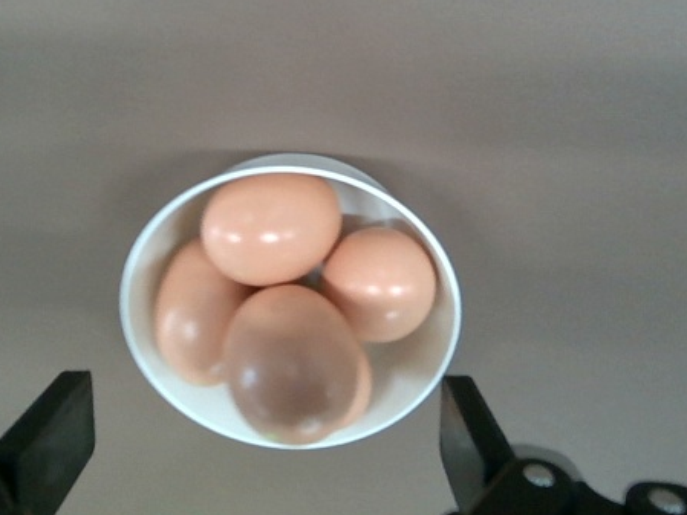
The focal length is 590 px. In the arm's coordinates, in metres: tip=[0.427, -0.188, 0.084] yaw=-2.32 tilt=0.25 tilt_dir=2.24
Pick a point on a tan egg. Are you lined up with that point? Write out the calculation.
Tan egg: pixel (271, 226)
Where the gripper would land: (280, 318)
Error right in the picture: about -0.004 m
Error up in the picture: about 0.025 m
Picture right, in the arm's axes = (cos(yaw), sin(yaw)) = (cos(-2.32), sin(-2.32)) = (-0.681, -0.732)
Picture up, in the arm's axes = (-sin(yaw), cos(yaw)) = (0.732, -0.681)
Move = error right * picture right + error up * picture up = -0.004 * (-0.681, -0.732) + 0.025 * (0.732, -0.681) = (0.021, -0.014) m
New position = tip + move = (0.427, -0.188) + (0.021, -0.014) = (0.448, -0.202) m
Distance to move = sqrt(0.021^2 + (-0.014)^2) = 0.025 m
Lined up (within 0.02 m)? 0.025 >= 0.02, so no
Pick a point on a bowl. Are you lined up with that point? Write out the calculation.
Bowl: pixel (410, 364)
Where the gripper would land: (280, 318)
Error right in the picture: about 0.047 m
Error up in the picture: about -0.039 m
Picture right, in the arm's axes = (cos(yaw), sin(yaw)) = (cos(-2.32), sin(-2.32)) = (-0.681, -0.732)
Picture up, in the arm's axes = (-sin(yaw), cos(yaw)) = (0.732, -0.681)
Move = error right * picture right + error up * picture up = 0.047 * (-0.681, -0.732) + (-0.039) * (0.732, -0.681) = (-0.061, -0.008) m
New position = tip + move = (0.427, -0.188) + (-0.061, -0.008) = (0.366, -0.196) m
Distance to move = sqrt((-0.061)^2 + (-0.008)^2) = 0.062 m
Lined up (within 0.02 m)? 0.062 >= 0.02, so no
